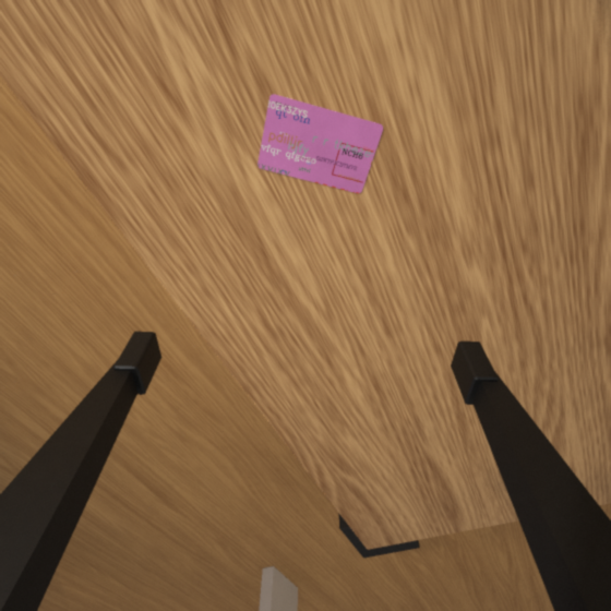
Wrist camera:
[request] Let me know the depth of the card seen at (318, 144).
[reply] Depth: 30.6 centimetres.
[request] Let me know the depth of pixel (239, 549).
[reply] Depth: 231.1 centimetres.
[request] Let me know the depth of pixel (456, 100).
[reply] Depth: 28.9 centimetres.
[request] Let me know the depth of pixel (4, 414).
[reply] Depth: 164.3 centimetres.
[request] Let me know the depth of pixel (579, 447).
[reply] Depth: 52.0 centimetres.
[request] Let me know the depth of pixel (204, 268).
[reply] Depth: 37.2 centimetres.
